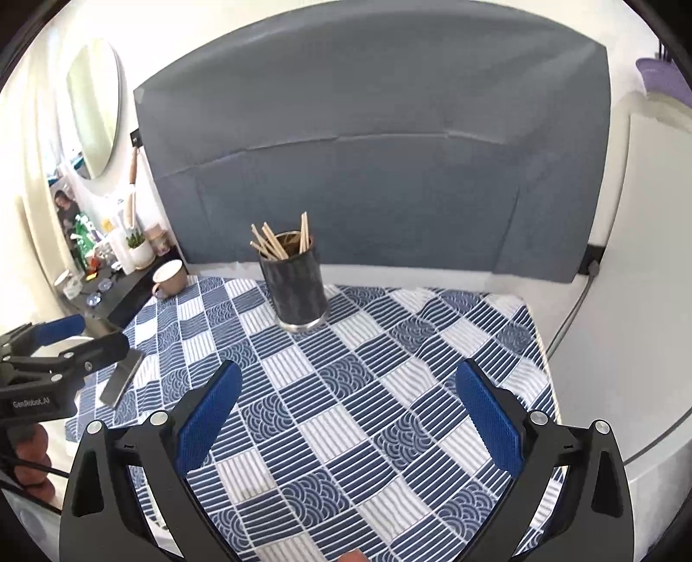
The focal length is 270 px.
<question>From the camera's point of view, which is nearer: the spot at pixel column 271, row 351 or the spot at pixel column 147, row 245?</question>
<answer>The spot at pixel column 271, row 351 is closer.</answer>
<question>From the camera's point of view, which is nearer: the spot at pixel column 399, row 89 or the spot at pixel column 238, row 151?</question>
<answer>The spot at pixel column 399, row 89 is closer.</answer>
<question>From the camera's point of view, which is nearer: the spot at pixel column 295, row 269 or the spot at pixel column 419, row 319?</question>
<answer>The spot at pixel column 295, row 269 is closer.</answer>
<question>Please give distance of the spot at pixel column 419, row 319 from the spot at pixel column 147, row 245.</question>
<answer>Estimated: 80.3 centimetres.</answer>
